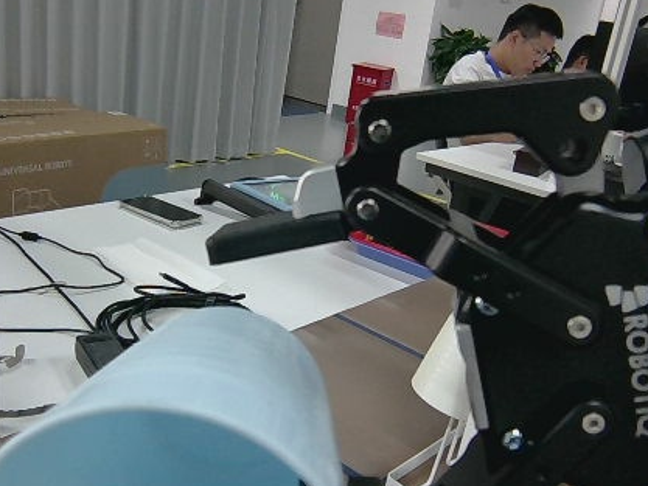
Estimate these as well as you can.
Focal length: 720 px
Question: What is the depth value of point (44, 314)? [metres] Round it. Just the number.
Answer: 0.95

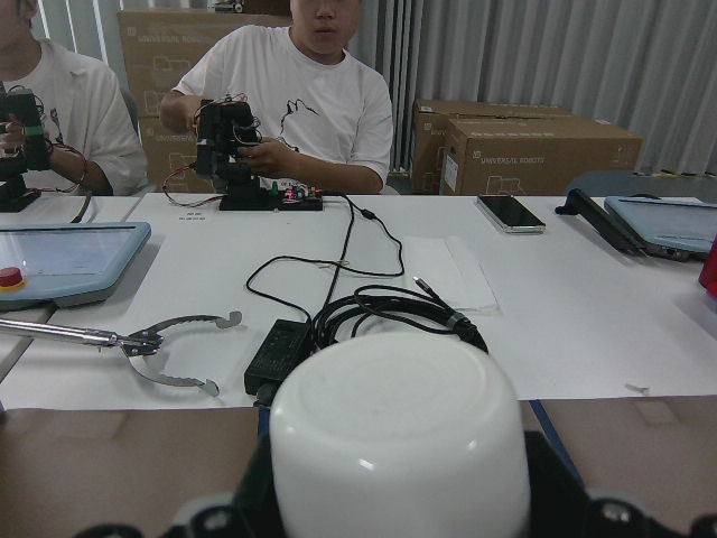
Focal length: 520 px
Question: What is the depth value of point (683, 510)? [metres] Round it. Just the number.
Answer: 0.38

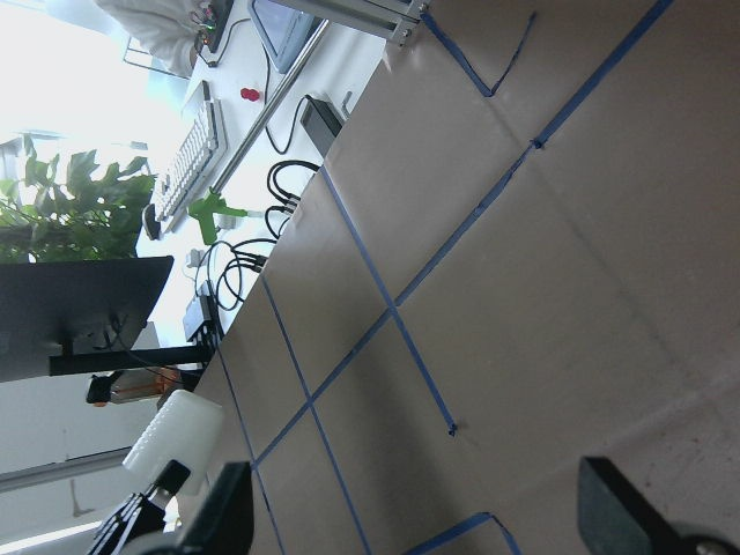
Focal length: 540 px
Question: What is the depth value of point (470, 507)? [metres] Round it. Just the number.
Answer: 0.55

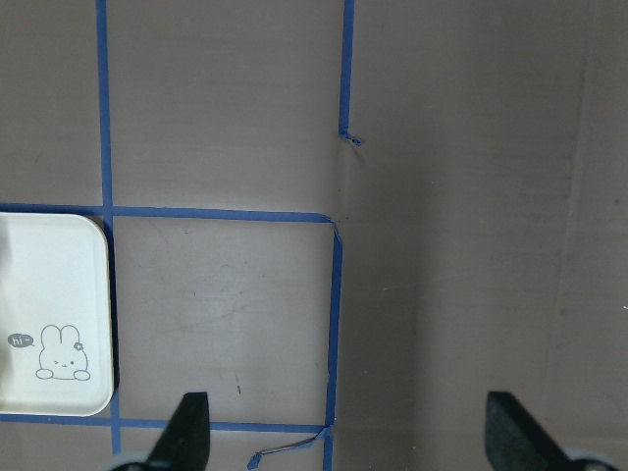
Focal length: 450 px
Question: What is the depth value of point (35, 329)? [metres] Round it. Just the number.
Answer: 0.49

